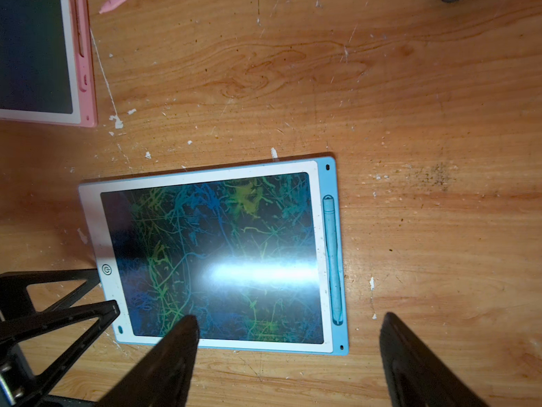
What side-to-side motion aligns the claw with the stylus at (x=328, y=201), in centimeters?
Roughly 3.2 centimeters right for the stylus at (x=328, y=201).

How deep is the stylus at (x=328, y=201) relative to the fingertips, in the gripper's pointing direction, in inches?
The stylus at (x=328, y=201): 5.0 inches.

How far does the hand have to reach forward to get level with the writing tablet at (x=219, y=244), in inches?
5.2 inches more.

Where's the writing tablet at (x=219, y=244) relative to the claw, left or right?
left

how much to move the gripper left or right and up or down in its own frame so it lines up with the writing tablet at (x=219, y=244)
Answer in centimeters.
Move the gripper 7.7 centimeters left and 6.3 centimeters down.

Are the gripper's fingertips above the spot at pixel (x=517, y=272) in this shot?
No.

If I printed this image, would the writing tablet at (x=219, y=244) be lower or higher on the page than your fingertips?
In the image, the writing tablet at (x=219, y=244) appears higher than the fingertips.

